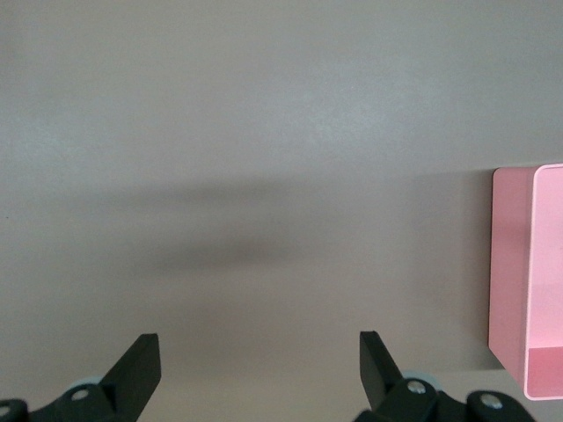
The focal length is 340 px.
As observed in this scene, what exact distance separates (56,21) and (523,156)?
0.704 metres

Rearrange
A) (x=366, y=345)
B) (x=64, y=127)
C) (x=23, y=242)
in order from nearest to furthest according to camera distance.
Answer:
(x=366, y=345) < (x=64, y=127) < (x=23, y=242)

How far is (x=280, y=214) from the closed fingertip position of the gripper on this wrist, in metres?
0.362

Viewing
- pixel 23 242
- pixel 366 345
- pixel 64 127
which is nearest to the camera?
pixel 366 345

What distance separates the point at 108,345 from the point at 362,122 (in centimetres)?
54.7

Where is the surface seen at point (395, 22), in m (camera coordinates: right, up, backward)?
(0.156, 0.265, -0.470)

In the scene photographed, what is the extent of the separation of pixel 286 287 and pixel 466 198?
30.8 cm

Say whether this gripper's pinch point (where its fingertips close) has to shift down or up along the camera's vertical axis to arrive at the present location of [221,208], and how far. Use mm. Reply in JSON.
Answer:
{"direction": "up", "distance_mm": 65}

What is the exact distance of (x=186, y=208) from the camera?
1.717 feet

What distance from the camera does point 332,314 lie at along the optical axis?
0.548 m

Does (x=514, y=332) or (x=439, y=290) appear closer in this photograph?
(x=514, y=332)

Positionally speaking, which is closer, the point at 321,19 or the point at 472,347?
the point at 321,19

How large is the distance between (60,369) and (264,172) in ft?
1.598

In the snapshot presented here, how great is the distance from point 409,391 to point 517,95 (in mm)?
533

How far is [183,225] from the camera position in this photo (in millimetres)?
528

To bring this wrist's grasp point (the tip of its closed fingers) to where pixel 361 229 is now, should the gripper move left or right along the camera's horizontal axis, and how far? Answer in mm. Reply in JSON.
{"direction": "right", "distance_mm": 130}

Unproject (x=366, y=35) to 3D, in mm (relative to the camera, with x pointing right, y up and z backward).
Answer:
(116, 248, -474)

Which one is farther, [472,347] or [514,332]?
[472,347]

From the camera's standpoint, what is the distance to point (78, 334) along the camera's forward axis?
564 mm

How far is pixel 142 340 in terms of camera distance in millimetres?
138

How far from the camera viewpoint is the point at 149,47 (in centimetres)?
48.3

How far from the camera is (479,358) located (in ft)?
1.823

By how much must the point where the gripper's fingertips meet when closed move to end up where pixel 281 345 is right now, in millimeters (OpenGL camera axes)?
(8, -159, -396)

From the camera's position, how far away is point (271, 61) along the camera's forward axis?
483 mm

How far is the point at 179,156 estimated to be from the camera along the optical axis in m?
0.510

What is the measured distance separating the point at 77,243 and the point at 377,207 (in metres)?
0.474

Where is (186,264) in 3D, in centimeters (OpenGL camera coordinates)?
(-15.5, -8.2, -53.9)
